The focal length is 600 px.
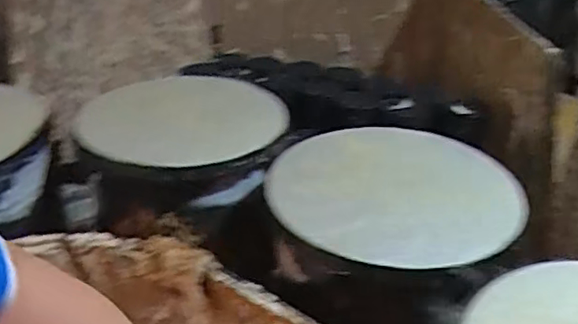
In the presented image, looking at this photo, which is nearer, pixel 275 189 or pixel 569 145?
pixel 275 189

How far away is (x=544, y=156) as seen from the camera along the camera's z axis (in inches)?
54.48

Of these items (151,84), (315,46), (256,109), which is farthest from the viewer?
(315,46)

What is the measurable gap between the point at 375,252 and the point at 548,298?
0.219m

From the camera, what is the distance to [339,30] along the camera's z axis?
1.854m

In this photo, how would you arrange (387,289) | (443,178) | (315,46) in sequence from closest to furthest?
(387,289) → (443,178) → (315,46)

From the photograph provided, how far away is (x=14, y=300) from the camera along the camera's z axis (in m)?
0.309

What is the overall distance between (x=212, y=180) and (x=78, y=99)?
97.9 centimetres

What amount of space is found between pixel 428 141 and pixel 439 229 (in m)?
0.279

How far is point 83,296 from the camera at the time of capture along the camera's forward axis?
32.6cm

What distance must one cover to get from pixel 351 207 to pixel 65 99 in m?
1.247

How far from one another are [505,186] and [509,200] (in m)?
0.047

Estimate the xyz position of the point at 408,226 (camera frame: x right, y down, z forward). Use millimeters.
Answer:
(168, 90, 850)

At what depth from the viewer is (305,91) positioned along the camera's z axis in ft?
4.799

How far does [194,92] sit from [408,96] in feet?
1.527

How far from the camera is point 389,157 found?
3.292 feet

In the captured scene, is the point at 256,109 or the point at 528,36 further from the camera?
the point at 528,36

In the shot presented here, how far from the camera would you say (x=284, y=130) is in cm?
114.0

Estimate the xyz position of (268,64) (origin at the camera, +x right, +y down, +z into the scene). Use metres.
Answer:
(-0.050, -0.240, 1.495)

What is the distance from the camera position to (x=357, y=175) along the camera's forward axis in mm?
958

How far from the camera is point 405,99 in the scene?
52.41 inches

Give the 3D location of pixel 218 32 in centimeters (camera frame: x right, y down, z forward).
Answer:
(-22.3, -41.0, 191.6)

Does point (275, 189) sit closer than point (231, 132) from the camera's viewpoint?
Yes
